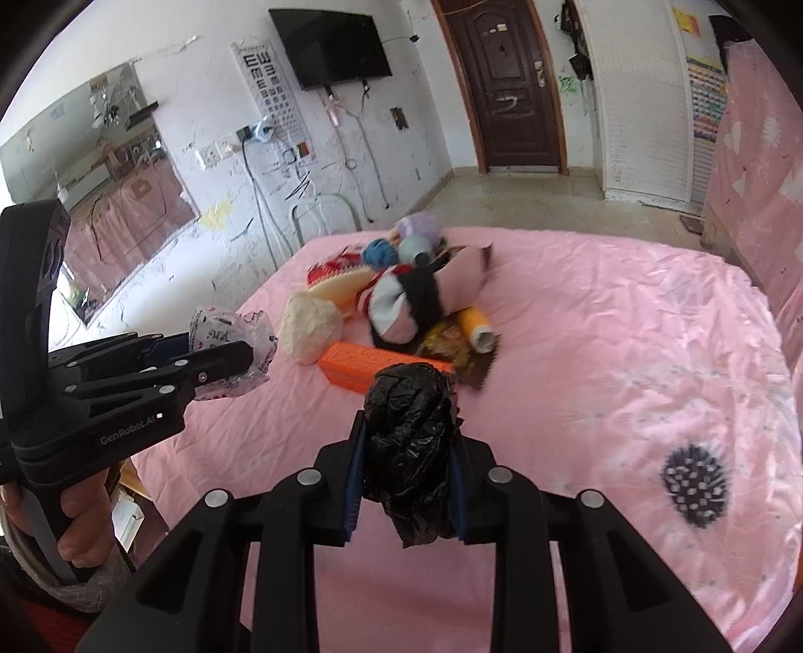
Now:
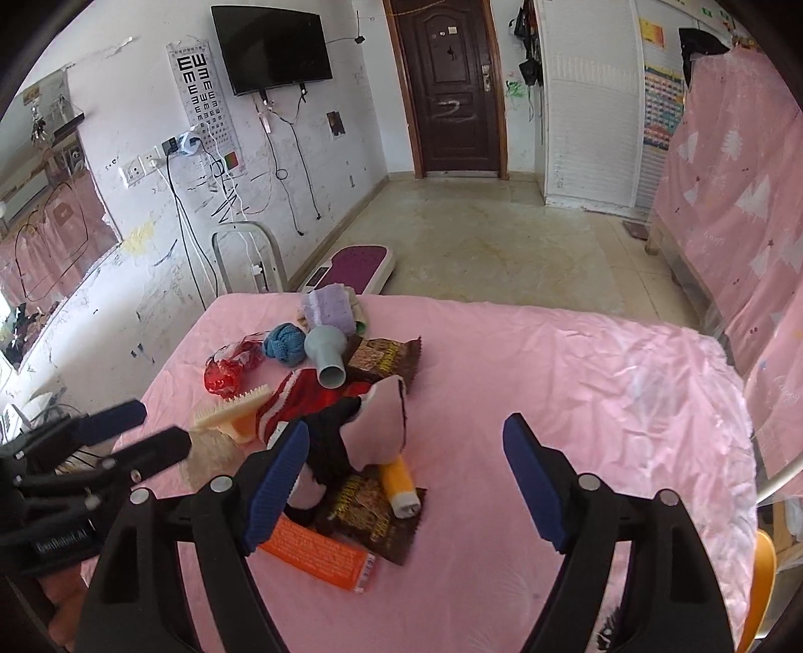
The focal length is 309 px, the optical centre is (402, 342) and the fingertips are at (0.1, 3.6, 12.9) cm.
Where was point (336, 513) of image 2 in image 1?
[425, 344]
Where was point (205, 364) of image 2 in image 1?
[306, 273]
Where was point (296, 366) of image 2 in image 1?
[391, 265]
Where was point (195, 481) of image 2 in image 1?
[298, 334]
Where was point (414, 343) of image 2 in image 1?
[487, 249]
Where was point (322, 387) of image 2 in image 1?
[415, 268]
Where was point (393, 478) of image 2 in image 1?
[472, 318]
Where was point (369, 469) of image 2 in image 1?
[453, 317]
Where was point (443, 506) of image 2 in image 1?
[513, 349]
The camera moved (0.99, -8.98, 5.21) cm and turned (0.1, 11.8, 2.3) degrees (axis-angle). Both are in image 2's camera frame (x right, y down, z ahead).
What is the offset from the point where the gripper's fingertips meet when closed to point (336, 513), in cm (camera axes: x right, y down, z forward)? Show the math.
In image 1: (425, 344)
Lens distortion: too large to triangulate
Depth by eye ≈ 14.6 cm
Right of the camera ≈ -3.6 cm
Down from the camera ≈ 9.2 cm
From the fingertips = (right, down, depth) − fingertips = (-3.6, 9.2, 14.6) − (0.1, 3.6, 12.9) = (-3.7, 5.6, 1.7) cm
Would closing now pinch that exact spot? no
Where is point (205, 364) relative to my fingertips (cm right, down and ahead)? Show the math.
In image 1: (306, 273)
Lens distortion: too large to triangulate
Depth by eye ≈ 26.7 cm
Right of the camera ≈ -20.1 cm
Down from the camera ≈ 2.2 cm
From the fingertips = (right, down, depth) − fingertips = (-20.1, 2.2, 26.7) − (0.1, 3.6, 12.9) = (-20.2, -1.4, 13.8) cm
Would closing now pinch that exact spot? no
